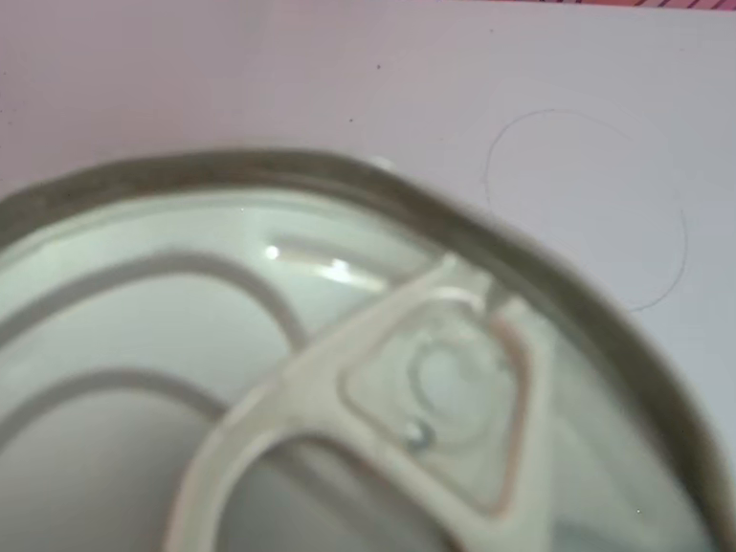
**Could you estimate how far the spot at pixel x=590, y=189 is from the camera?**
21 centimetres.

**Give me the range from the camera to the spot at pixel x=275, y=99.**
19 centimetres.

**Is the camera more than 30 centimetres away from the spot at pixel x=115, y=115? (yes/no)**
No.

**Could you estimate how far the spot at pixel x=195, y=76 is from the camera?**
18 centimetres.

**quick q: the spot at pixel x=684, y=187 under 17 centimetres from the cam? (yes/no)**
No.

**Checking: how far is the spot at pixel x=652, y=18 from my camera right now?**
24 centimetres.

